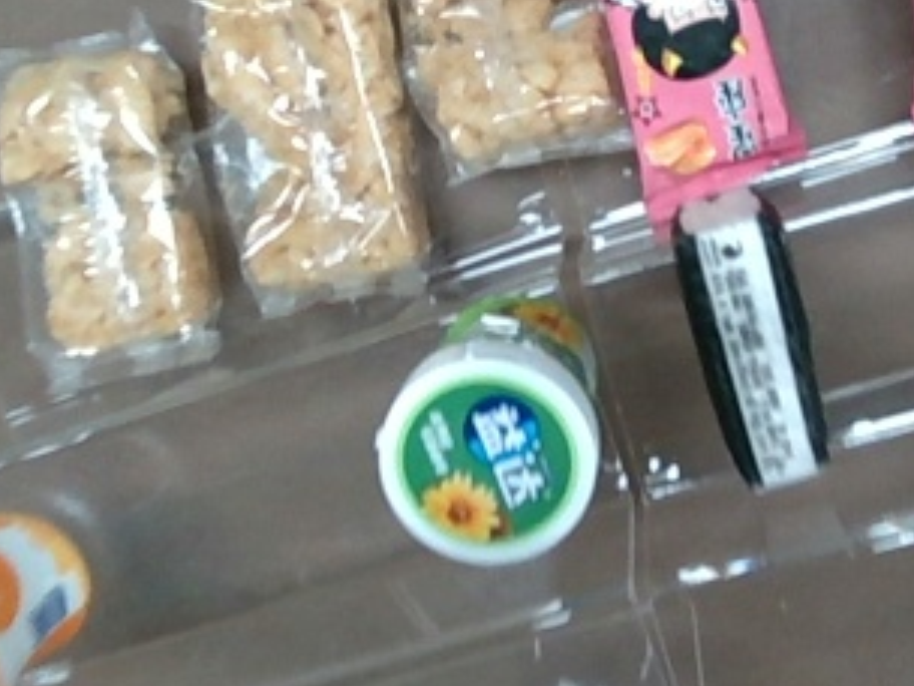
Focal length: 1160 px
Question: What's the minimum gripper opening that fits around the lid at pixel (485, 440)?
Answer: Roughly 5.5 centimeters.

